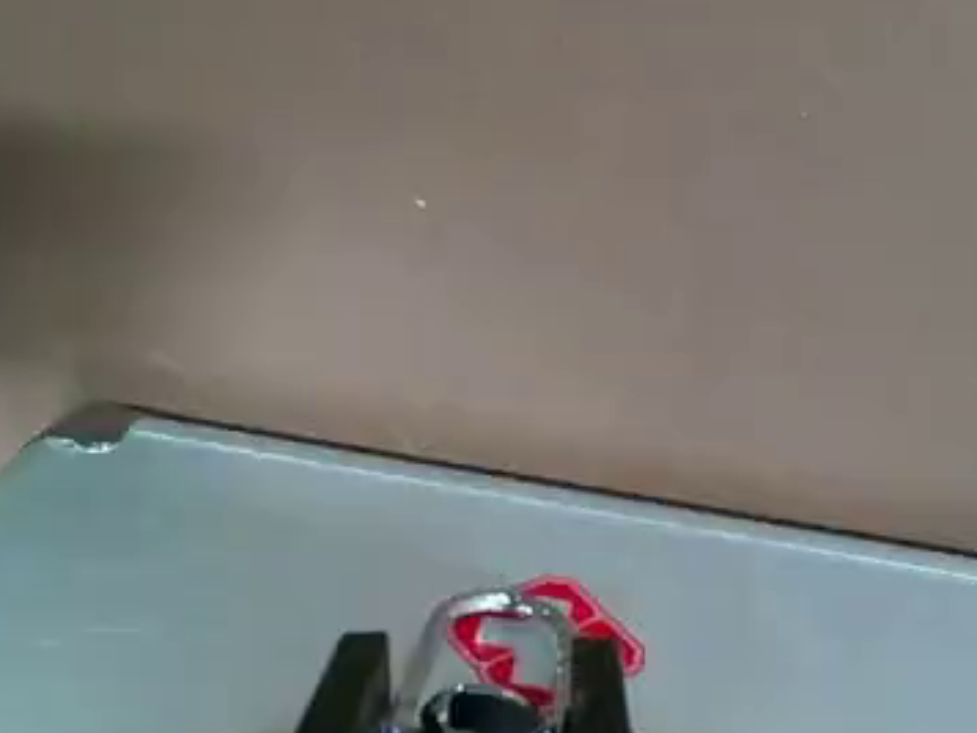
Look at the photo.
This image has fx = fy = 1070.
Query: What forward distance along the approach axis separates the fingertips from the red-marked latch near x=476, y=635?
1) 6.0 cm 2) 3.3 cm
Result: 2
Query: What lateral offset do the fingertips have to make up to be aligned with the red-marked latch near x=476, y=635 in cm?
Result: 0.4 cm to the left
